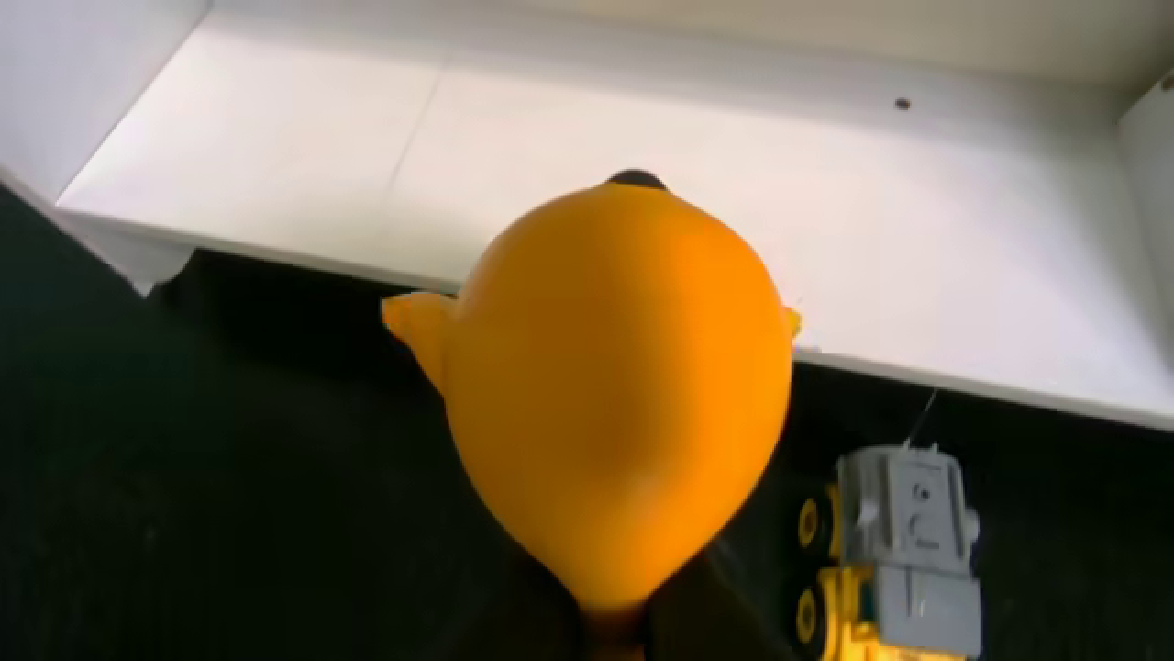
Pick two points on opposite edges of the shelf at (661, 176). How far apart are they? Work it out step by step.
Real span ≈ 51.9 cm
Endpoints: (153, 82), (1146, 266)
Span in pixels = sqrt((1146 - 153)^2 + (266 - 82)^2) = 1010 px
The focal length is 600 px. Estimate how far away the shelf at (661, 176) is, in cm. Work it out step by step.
Depth = focal length * real span / span in pixels = 600 * 51.9 / 1010 = 30.8 cm
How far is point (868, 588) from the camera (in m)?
0.240
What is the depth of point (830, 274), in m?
0.266
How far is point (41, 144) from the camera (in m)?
0.284
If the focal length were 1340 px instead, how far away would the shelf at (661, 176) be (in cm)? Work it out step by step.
Depth = focal length * real span / span in pixels = 1340 * 51.9 / 1010 = 68.9 cm
